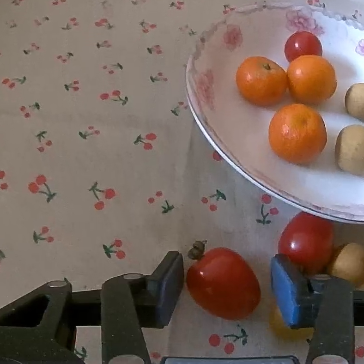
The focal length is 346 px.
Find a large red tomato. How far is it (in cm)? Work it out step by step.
Pixel: (223, 282)
Edges: (200, 307), (248, 265)
Apparent span = √((248 - 200)² + (307 - 265)²) = 64 px
Actual span ≈ 2.9 cm
Distance from the camera = focal length × actual span / apparent span = 346 × 2.9 / 64 = 15.7 cm
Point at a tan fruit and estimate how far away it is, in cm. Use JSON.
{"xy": [349, 263], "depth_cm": 16.5}
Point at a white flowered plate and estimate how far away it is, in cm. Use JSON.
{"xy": [204, 87], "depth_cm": 19.8}
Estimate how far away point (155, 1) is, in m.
0.273
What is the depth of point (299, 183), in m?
0.193
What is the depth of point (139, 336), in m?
0.070
